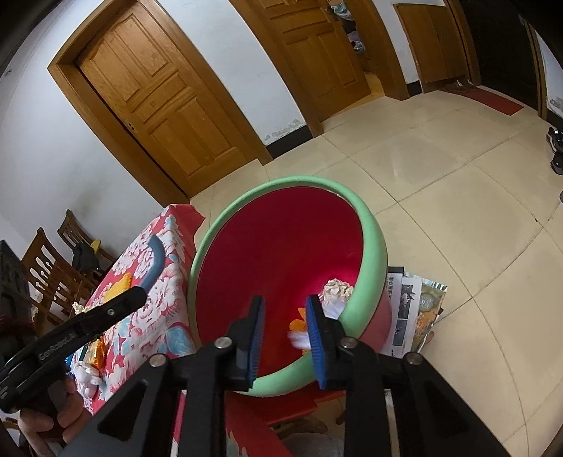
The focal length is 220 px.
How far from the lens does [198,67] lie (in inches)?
43.39

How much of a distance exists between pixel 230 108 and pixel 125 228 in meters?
1.456

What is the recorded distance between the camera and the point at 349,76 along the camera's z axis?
164.0 cm

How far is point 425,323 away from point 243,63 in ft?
5.290

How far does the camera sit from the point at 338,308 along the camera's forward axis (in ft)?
1.171

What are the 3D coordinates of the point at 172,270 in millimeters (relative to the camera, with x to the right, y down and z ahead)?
(-139, 50, 251)

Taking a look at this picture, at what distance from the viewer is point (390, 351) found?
293mm

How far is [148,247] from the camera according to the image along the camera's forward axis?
1.141 feet

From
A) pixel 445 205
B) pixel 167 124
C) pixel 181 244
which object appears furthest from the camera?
pixel 167 124

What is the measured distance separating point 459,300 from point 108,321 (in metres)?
0.773

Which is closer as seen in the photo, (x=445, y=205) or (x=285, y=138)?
(x=445, y=205)

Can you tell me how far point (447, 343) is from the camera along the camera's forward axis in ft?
1.381

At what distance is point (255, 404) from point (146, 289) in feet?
0.562

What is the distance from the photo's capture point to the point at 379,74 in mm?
1548

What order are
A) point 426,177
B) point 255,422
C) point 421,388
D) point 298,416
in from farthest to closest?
point 426,177 > point 298,416 > point 255,422 > point 421,388

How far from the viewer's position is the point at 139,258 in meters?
0.337

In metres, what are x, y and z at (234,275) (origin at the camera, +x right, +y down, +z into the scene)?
(-0.073, 0.073, 0.334)

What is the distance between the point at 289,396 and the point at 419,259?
2.044 feet

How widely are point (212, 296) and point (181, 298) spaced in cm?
8.5

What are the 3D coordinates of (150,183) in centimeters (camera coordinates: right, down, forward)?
(-108.7, -39.5, 157.5)

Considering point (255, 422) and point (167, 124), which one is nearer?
point (255, 422)

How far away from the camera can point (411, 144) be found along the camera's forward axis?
1038mm
